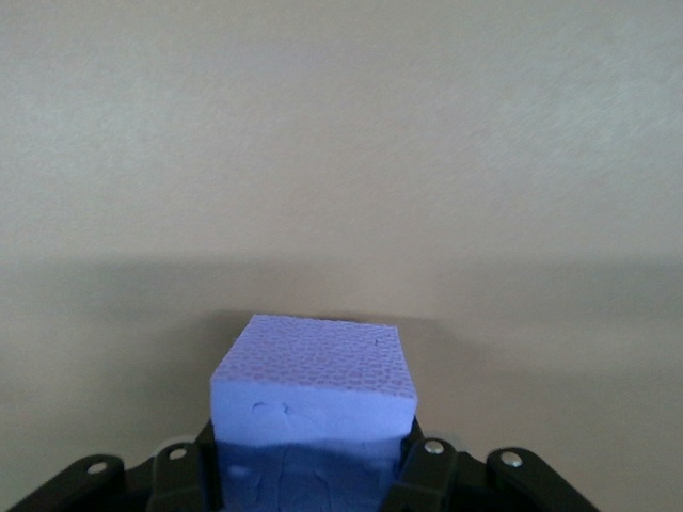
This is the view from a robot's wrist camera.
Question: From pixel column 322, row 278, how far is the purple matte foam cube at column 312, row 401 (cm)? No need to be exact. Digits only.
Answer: 10

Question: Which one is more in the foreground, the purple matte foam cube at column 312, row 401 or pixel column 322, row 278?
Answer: purple matte foam cube at column 312, row 401

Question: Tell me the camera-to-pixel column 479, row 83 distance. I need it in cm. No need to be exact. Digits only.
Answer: 20

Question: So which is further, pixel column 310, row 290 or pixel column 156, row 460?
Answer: pixel column 310, row 290

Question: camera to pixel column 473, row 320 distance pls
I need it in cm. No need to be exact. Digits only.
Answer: 21

